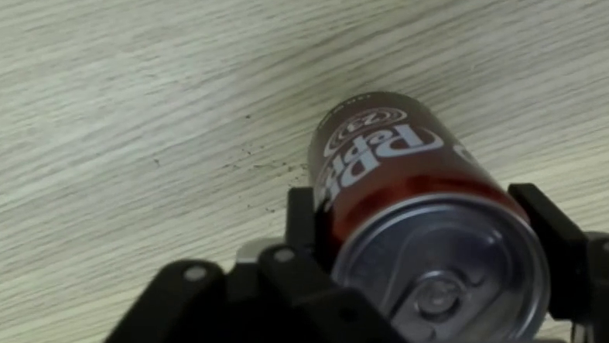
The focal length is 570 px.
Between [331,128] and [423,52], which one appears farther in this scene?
[423,52]

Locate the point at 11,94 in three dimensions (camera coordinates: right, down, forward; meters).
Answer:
(-0.119, -0.031, 0.230)

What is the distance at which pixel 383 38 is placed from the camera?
224 millimetres

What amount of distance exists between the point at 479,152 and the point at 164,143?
0.133 meters

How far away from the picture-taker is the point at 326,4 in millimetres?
219

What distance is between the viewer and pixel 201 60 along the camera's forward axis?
22.6cm

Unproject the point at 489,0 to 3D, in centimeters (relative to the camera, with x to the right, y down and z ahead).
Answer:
(7.2, -6.7, 21.9)

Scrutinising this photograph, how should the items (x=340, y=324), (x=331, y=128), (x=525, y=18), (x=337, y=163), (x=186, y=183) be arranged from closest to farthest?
(x=340, y=324) < (x=337, y=163) < (x=331, y=128) < (x=525, y=18) < (x=186, y=183)

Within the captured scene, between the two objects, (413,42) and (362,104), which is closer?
(362,104)

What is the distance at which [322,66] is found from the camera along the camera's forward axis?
0.228m

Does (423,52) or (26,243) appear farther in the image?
(26,243)

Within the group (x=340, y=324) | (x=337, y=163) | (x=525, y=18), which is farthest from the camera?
(x=525, y=18)

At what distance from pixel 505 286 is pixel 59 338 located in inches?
8.60

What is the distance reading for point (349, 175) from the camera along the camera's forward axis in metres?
0.155

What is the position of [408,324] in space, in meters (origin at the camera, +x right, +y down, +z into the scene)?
(0.026, 0.038, 0.140)

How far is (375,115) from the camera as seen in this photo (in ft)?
0.602

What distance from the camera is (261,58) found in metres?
0.226

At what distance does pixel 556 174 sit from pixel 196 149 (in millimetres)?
155

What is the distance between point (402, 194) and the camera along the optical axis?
5.32 inches

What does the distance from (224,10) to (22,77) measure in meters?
0.086

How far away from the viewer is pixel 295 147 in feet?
0.785

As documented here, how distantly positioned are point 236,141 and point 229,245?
4.9 centimetres
